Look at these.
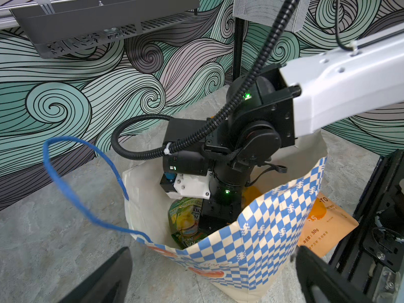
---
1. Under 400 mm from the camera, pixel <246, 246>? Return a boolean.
true
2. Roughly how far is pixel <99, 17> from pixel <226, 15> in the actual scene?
around 568 mm
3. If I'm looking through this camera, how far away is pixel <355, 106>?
around 144 mm
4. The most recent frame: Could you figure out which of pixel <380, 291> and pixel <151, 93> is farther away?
pixel <151, 93>
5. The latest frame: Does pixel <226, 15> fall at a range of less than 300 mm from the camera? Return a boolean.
false
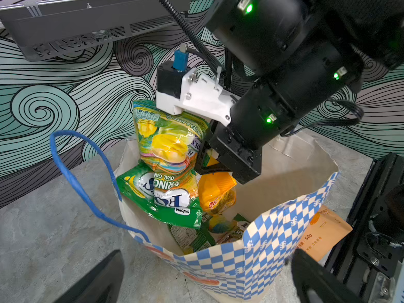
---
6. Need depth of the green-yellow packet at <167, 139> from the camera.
around 205 mm
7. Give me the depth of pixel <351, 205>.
around 464 mm
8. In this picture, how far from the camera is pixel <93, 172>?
around 590 mm
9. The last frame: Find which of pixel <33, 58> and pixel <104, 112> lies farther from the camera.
pixel <104, 112>
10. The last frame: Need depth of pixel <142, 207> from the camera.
around 239 mm
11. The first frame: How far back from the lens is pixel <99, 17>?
around 362 mm
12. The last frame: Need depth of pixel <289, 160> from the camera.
around 312 mm
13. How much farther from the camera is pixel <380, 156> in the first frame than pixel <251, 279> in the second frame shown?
341 mm
